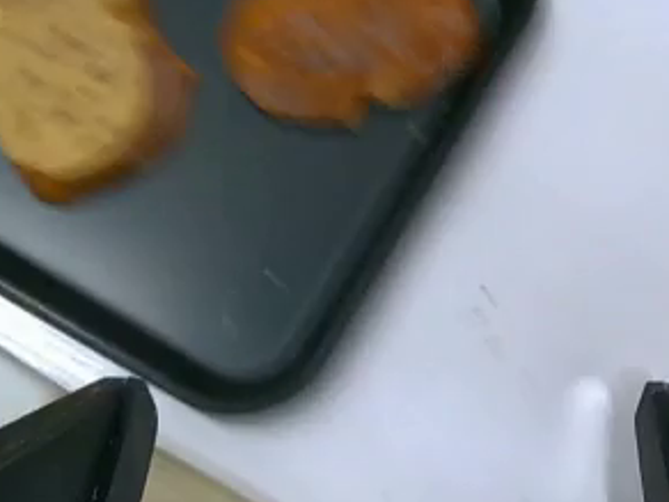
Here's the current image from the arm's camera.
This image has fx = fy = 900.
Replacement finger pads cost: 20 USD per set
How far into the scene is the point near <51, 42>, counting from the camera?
34.7 cm.
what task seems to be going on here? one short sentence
The gripper seems to be picking up or placing bread-like items on a tray.
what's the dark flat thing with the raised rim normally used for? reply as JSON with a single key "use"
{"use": "holding or carrying items"}
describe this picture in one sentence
A blurry view of two brown bread-like pieces on a black tray on a white surface, with dark gripper fingers at the bottom corners.
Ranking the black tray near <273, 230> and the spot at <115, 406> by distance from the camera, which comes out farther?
The black tray near <273, 230>.
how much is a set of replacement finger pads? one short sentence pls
A set of replacement finger pads costs 20 USD.
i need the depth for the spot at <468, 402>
35.9 cm.
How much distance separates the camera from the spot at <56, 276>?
34.9 cm.
